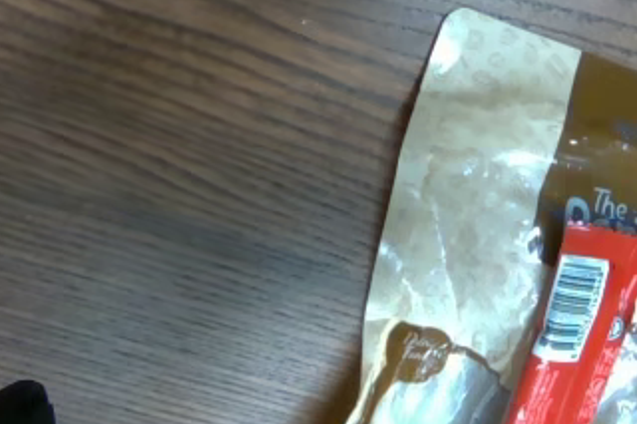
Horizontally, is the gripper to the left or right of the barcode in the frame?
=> Left.
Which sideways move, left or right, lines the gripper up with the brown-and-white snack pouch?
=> Right.
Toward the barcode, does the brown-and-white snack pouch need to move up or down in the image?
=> Down.
